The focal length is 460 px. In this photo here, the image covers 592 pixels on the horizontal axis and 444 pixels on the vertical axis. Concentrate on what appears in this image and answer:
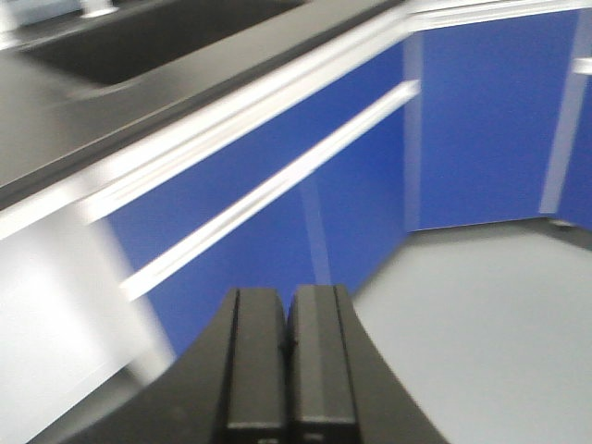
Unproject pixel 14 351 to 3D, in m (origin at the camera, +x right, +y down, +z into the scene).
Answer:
(-0.537, 0.294, 0.908)

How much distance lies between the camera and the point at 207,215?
703mm

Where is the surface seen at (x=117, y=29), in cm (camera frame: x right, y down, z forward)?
(-37.9, -39.0, 103.4)

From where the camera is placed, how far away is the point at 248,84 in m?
0.665

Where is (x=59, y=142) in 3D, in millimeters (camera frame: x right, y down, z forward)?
(-262, -69, 532)

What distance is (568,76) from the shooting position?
1.041m

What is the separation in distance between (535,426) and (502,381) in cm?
10.5

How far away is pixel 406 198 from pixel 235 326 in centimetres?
116.4

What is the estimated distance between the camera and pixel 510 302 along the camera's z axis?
1155 millimetres

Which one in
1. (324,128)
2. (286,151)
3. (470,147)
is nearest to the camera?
(286,151)

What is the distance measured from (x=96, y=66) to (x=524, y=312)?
45.51 inches

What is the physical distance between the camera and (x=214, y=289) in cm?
76.7

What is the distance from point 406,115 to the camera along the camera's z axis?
41.84 inches

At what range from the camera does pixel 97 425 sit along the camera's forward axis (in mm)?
68

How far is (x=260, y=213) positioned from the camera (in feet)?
2.598

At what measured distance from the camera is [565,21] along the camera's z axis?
968 millimetres

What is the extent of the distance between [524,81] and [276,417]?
1151mm

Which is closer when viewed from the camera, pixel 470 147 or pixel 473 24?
pixel 473 24

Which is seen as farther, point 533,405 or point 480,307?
point 480,307

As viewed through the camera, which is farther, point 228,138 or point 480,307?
point 480,307

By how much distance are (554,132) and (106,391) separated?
1.274 metres

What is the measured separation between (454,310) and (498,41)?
642mm

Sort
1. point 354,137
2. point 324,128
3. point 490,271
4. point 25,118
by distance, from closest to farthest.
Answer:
point 25,118, point 324,128, point 354,137, point 490,271
